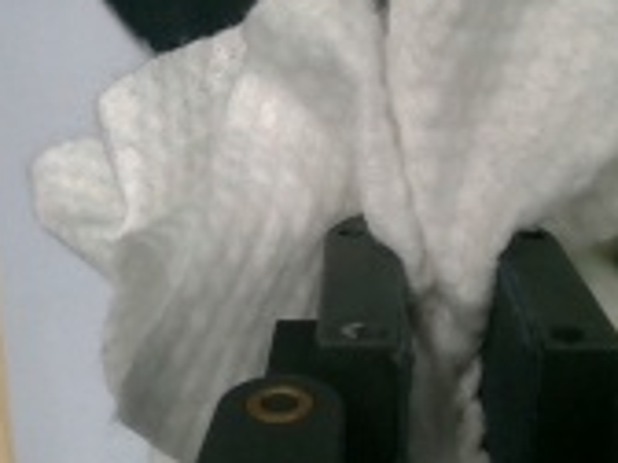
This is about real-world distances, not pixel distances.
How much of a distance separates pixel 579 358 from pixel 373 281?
0.079ft

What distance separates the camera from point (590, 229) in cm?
11.0

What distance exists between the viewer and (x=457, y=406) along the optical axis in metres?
0.094

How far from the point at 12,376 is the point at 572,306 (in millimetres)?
188

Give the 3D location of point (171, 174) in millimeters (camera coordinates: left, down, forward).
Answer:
(18, -8, 108)

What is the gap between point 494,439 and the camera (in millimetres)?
86

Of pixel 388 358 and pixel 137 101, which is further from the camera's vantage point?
pixel 137 101

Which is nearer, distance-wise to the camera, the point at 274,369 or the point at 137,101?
the point at 274,369

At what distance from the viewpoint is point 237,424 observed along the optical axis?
0.067 meters

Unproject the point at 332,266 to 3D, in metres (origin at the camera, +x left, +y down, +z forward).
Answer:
(-0.003, 0.004, 0.090)

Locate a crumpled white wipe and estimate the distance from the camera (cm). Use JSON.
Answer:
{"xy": [494, 90], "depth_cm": 9.5}

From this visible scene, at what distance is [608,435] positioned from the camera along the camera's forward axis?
0.072m

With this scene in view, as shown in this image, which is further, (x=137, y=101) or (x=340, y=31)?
(x=137, y=101)

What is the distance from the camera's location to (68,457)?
221 mm

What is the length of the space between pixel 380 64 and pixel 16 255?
0.172 m

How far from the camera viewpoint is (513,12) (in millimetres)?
96

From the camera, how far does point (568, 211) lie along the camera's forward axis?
101mm

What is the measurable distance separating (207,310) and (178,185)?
18 millimetres
